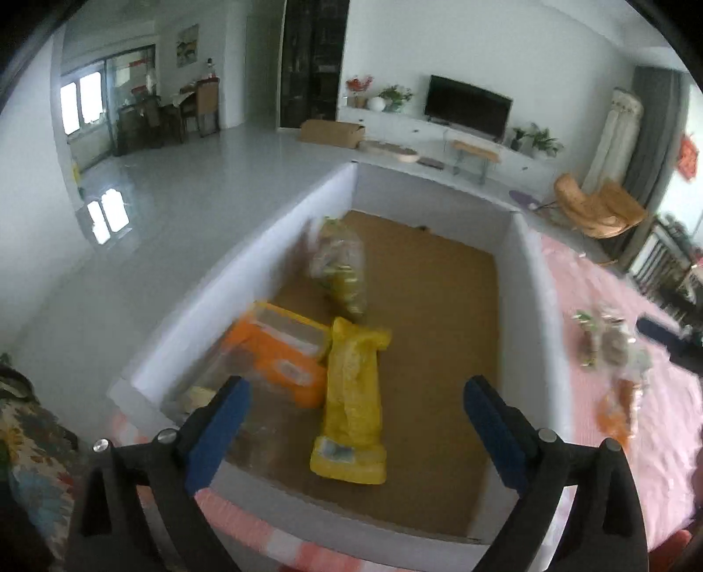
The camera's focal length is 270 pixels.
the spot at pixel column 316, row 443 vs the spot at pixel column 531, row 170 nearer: the spot at pixel column 316, row 443
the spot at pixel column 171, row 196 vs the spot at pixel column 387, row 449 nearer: the spot at pixel column 387, row 449
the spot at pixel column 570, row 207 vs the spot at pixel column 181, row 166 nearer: the spot at pixel column 570, row 207
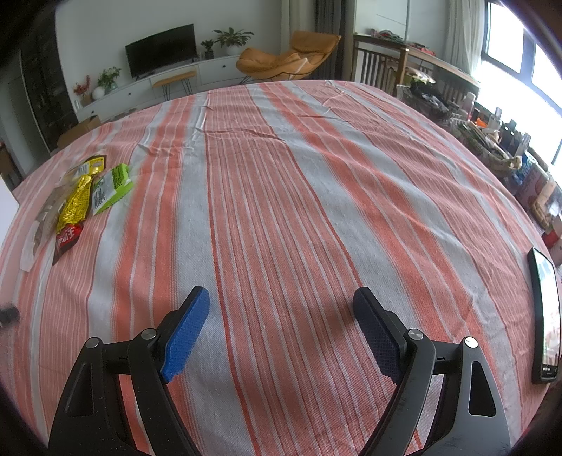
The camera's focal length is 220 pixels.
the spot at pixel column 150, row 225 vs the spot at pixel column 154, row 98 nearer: the spot at pixel column 150, row 225
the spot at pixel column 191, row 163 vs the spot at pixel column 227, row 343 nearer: the spot at pixel column 227, row 343
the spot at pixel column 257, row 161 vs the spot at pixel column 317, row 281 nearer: the spot at pixel column 317, row 281
